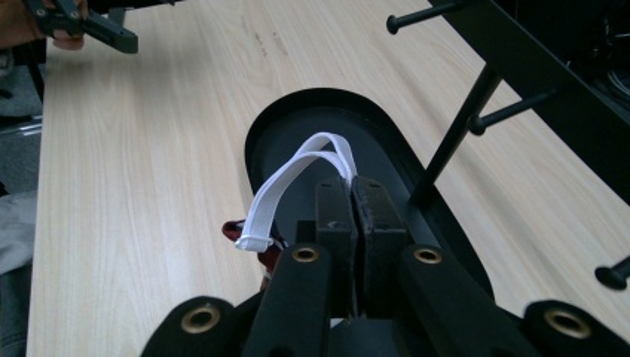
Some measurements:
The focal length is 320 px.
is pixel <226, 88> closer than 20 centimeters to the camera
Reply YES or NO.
NO
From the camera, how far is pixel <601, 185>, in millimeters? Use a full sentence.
In this image, the depth of pixel <601, 185> is roughly 332 millimeters.
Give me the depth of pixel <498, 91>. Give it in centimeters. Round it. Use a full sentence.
The range from the camera to pixel <498, 91> is 40 centimeters.
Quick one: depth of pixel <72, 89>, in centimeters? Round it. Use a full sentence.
From the viewpoint of this photo, pixel <72, 89> is 38 centimeters away.
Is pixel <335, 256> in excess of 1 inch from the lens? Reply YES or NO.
YES
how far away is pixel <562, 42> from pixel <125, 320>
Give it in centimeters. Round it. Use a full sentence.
In the real scene, pixel <125, 320> and pixel <562, 42> are separated by 150 centimeters, point to point.
